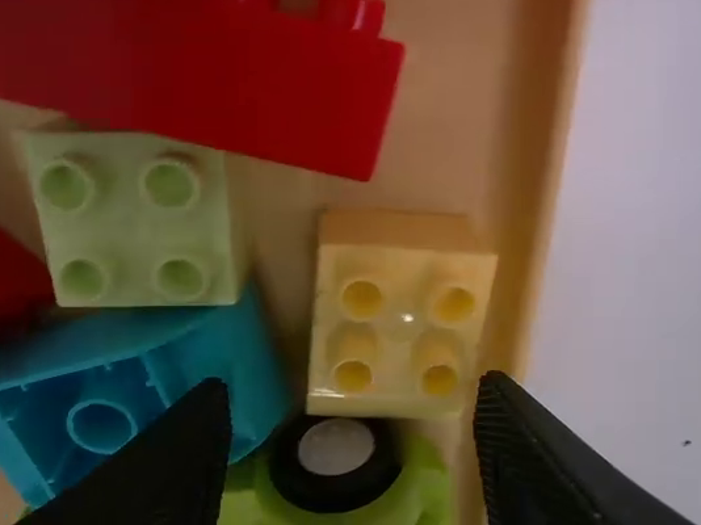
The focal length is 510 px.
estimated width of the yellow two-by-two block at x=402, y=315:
32 millimetres
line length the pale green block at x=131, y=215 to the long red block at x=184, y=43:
33 millimetres
